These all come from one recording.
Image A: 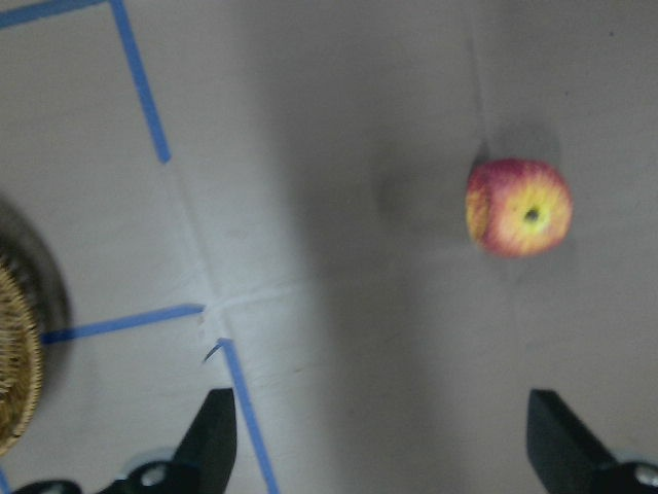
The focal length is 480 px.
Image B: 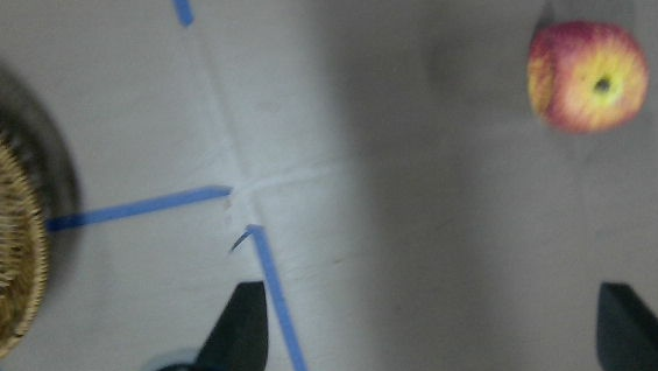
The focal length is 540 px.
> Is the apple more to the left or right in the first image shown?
right
